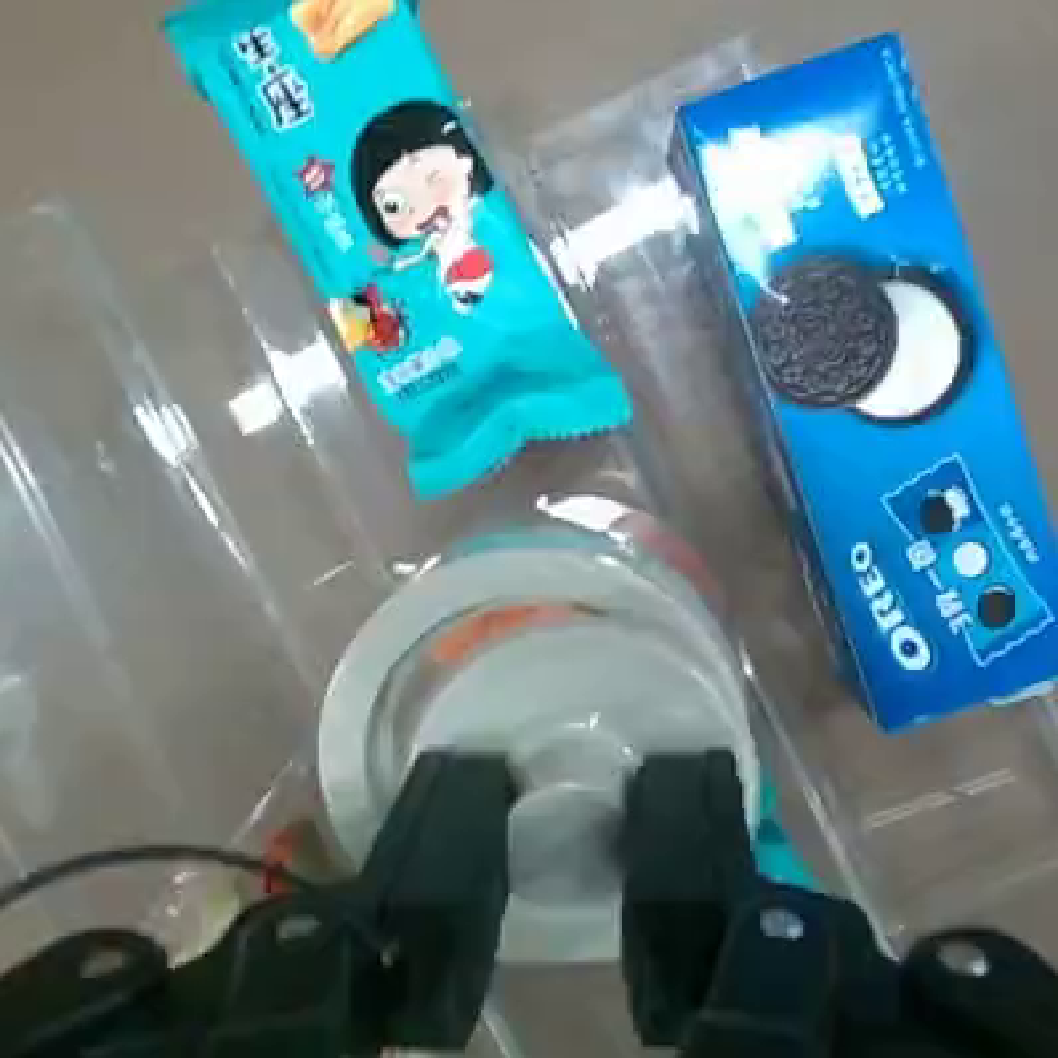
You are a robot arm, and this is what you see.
[request] Would nudging the camera rightward bring the teal snack packet @ (x=309, y=57) closer to the middle of the view?
[reply] no
[request] Does the teal snack packet @ (x=309, y=57) come after or before the image centre in a right-to-left scan?
[reply] after
